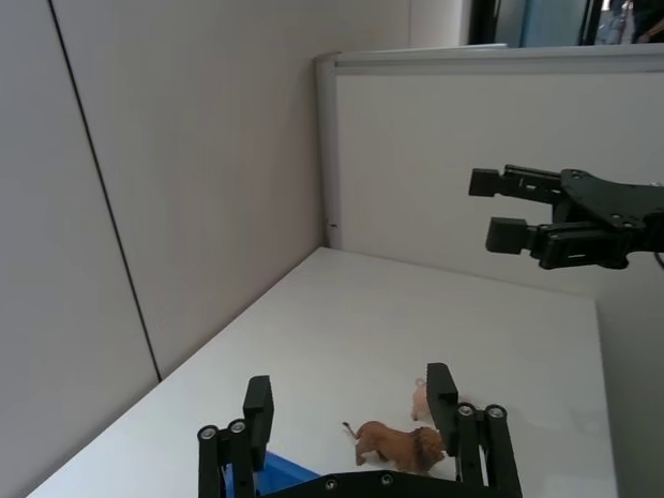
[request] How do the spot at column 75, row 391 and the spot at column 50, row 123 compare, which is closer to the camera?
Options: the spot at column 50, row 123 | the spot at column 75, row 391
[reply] the spot at column 50, row 123
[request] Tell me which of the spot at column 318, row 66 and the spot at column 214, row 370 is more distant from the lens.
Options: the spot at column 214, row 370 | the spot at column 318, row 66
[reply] the spot at column 318, row 66
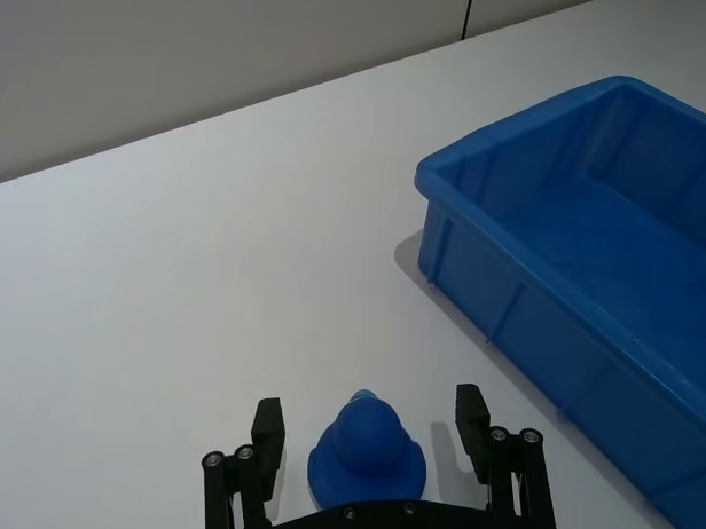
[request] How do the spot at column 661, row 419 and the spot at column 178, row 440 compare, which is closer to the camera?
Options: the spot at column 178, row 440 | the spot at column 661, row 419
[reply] the spot at column 661, row 419
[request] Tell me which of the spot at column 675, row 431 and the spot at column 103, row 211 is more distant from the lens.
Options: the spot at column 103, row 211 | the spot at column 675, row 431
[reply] the spot at column 103, row 211
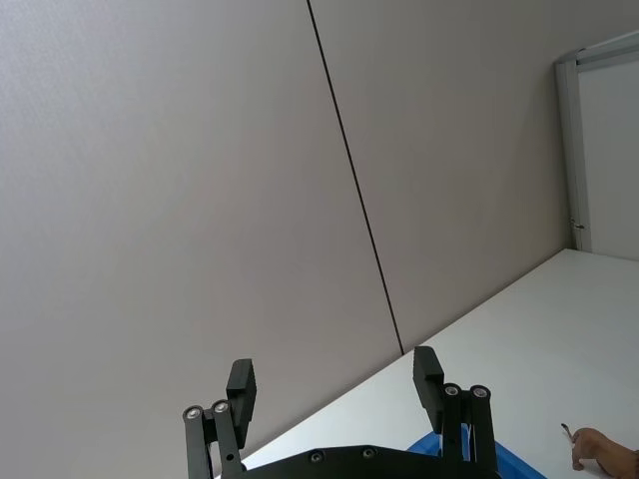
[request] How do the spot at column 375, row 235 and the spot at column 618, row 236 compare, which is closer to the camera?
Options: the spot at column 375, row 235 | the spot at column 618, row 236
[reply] the spot at column 375, row 235
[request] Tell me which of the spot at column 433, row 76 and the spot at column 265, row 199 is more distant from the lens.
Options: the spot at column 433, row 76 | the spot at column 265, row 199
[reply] the spot at column 433, row 76
